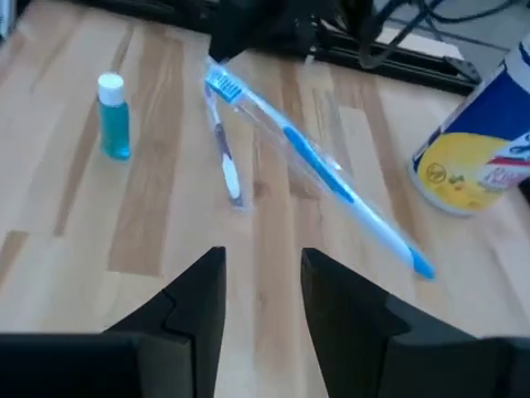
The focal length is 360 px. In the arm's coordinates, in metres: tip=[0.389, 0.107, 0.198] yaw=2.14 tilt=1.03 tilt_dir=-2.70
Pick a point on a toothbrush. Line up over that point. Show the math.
Toothbrush: pixel (225, 84)
Going straight down, the gripper lands at: (184, 390)
Gap right in the picture ≈ -0.005 m (measured parallel to the ground, though from here the point appears right of the landing spot)
Gap up in the picture ≈ 0.152 m
Picture right, in the arm's axes = (cos(yaw), sin(yaw)) = (cos(2.14), sin(2.14)) = (-0.539, 0.842)
Picture up, in the arm's axes = (-sin(yaw), cos(yaw)) = (-0.842, -0.539)
Move = gap right × picture right + gap up × picture up = -0.005 × (-0.539, 0.842) + 0.152 × (-0.842, -0.539) = (-0.125, -0.086) m
Target = tip + move = (0.389, 0.107) + (-0.125, -0.086) = (0.264, 0.021) m
Distance to move = √((-0.125)² + (-0.086)²) = 0.152 m
Already lined up (within 0.02 m)? 0.152 ≥ 0.02, so no
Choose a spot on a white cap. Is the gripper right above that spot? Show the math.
White cap: pixel (110, 82)
Going straight down, the gripper lands at: (184, 390)
Gap right in the picture ≈ -0.095 m
Gap up in the picture ≈ 0.224 m
Picture right, in the arm's axes = (cos(yaw), sin(yaw)) = (cos(2.14), sin(2.14)) = (-0.539, 0.842)
Picture up, in the arm's axes = (-sin(yaw), cos(yaw)) = (-0.842, -0.539)
Move = gap right × picture right + gap up × picture up = -0.095 × (-0.539, 0.842) + 0.224 × (-0.842, -0.539) = (-0.137, -0.201) m
Target = tip + move = (0.389, 0.107) + (-0.137, -0.201) = (0.252, -0.094) m
Distance to move = √((-0.137)² + (-0.201)²) = 0.243 m
Lined up (within 0.02 m)? 0.243 ≥ 0.02, so no
